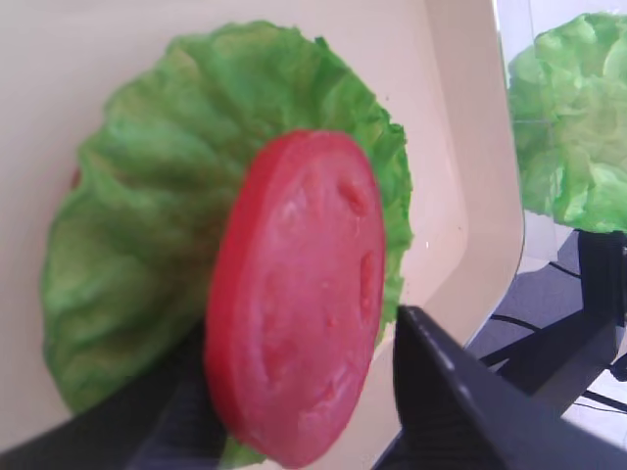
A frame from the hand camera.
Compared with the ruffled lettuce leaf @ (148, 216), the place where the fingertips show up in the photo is lower.
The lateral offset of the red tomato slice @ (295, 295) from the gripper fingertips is 0.5cm to the left.
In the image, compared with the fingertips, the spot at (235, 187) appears higher.
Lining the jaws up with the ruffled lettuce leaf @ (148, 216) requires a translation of 3.8cm to the left and 3.1cm up.
